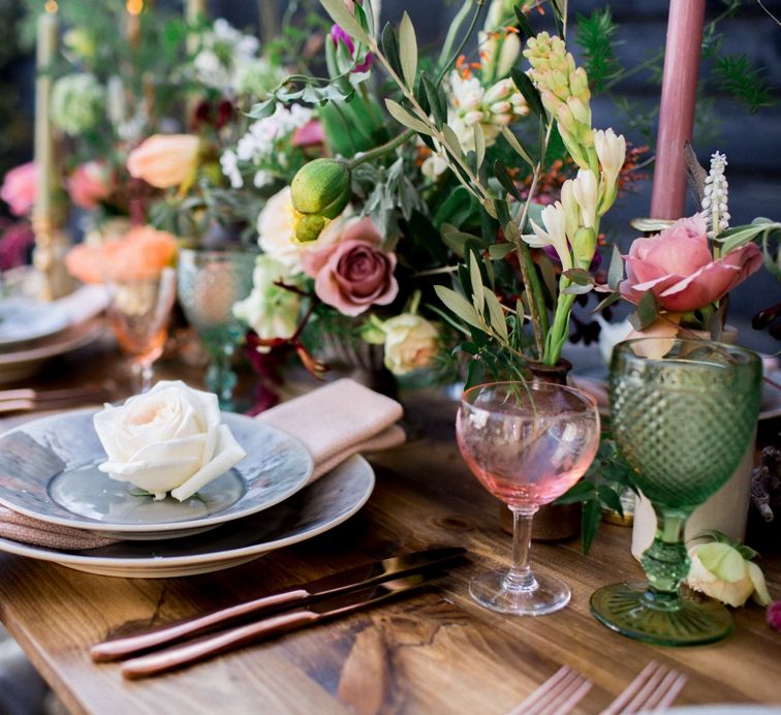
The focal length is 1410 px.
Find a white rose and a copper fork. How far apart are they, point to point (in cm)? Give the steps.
White rose: at (166, 440), depth ≈ 84.0 cm
Copper fork: at (649, 690), depth ≈ 71.4 cm
Difference across the image ≈ 28.9 cm
Depth difference = 84.0 - 71.4 = 12.6 cm
Straight-line distance = √(difference across the image² + depth difference²) = √(28.9² + 12.6²) = 31.5 cm
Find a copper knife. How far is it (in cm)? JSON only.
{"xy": [276, 602], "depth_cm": 77.3}
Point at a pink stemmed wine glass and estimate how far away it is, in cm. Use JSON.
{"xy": [526, 473], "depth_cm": 77.2}
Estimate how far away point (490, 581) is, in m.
0.826
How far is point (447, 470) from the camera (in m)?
1.022
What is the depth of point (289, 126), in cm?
110.2
